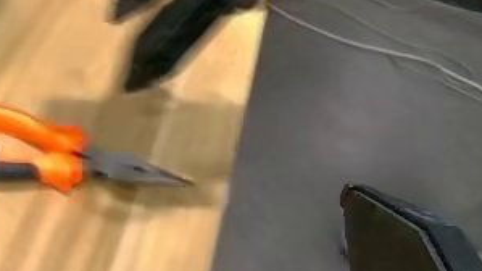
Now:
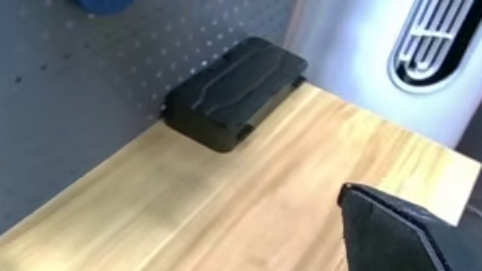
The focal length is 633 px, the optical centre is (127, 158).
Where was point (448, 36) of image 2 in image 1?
out of view
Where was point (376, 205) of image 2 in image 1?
on the gripper
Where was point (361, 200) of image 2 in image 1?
on the gripper
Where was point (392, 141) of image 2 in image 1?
out of view
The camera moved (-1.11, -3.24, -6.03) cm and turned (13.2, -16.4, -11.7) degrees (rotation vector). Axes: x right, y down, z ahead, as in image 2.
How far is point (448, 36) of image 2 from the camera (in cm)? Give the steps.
Same point in image 1: out of view, so can't triangulate
Depth ≈ 103.8 cm
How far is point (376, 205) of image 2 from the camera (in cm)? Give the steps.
Same point in image 1: it moves with the camera, so can't triangulate
Depth ≈ 10.4 cm
